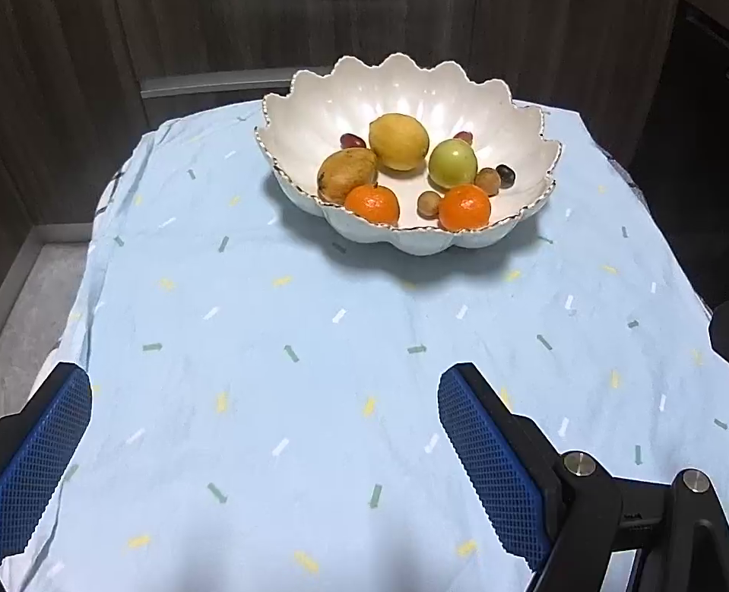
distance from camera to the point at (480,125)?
Roughly 0.484 m.
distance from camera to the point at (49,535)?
Roughly 0.216 m.
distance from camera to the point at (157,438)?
Roughly 0.275 m.
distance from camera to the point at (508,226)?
Roughly 0.340 m.
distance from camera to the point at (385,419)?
Roughly 0.303 m.
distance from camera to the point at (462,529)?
Roughly 0.257 m.
